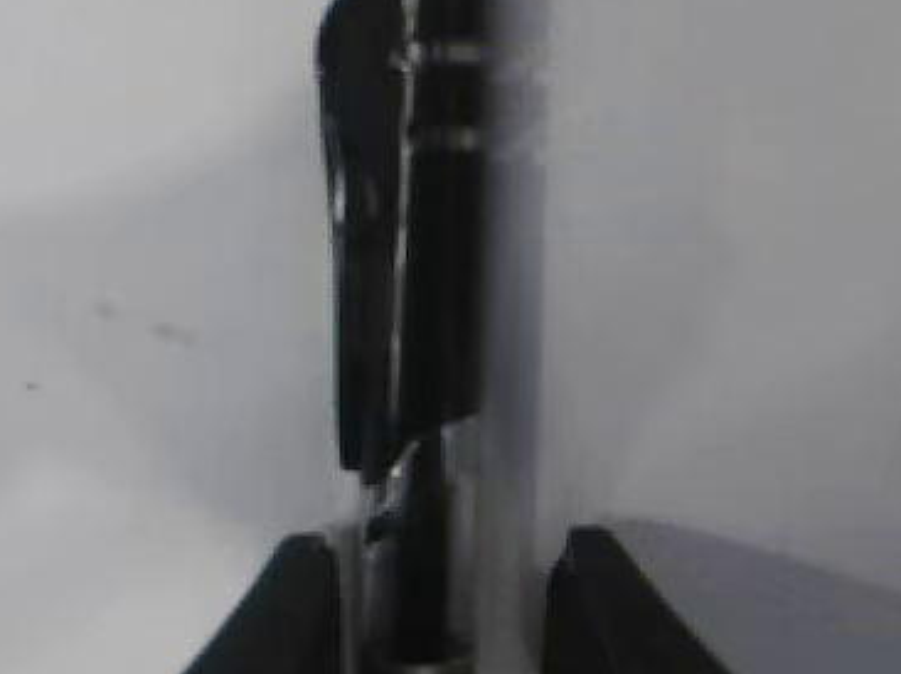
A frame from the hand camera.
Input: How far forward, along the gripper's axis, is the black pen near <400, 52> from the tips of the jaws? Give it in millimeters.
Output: 7 millimeters
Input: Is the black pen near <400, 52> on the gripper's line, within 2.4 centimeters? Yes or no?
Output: no
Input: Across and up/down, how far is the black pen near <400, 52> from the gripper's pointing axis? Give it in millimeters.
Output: 3 millimeters to the left, 50 millimeters up
